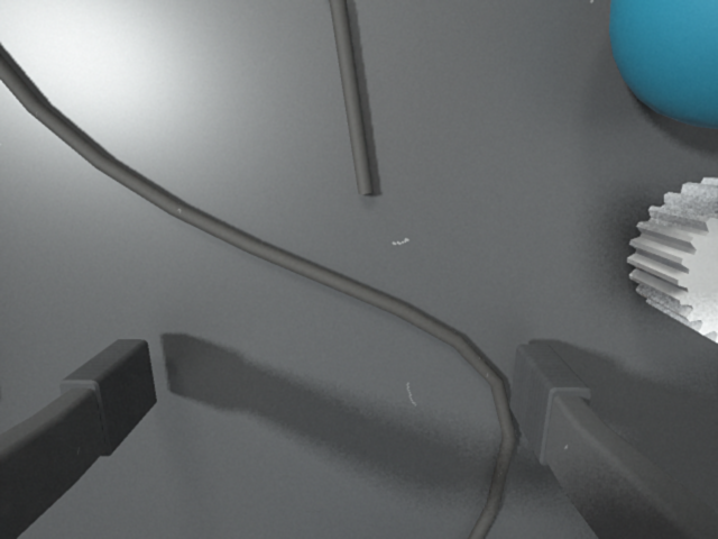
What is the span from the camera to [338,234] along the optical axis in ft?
0.325

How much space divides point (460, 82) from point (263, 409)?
0.097 metres

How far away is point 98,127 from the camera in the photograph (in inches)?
3.75

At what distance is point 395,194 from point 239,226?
0.127ft

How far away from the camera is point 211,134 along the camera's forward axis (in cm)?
9.4

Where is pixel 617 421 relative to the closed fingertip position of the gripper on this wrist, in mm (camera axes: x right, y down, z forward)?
(76, 15, 7)

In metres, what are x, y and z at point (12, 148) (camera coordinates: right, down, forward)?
(-0.083, -0.029, 0.098)

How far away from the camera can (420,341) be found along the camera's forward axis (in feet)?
0.347

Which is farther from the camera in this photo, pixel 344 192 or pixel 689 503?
pixel 344 192

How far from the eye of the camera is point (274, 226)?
0.099 meters

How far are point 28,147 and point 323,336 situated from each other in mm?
84

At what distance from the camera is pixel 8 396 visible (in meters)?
0.118

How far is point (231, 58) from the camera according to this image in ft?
0.294

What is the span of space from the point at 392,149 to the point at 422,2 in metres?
0.030

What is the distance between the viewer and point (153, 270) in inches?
4.11

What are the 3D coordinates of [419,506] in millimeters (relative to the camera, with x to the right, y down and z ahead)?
(18, 70, 121)

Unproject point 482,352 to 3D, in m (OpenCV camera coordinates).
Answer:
(0.032, 0.021, 0.106)

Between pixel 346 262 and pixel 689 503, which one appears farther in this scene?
pixel 346 262

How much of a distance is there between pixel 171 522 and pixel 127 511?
0.014 metres

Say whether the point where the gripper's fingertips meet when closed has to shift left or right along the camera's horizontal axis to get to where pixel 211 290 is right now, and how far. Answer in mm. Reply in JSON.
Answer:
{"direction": "left", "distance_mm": 31}

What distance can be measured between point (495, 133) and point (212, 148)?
2.55 inches

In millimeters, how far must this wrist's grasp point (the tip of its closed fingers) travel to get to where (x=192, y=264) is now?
45

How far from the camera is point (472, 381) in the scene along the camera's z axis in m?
0.108
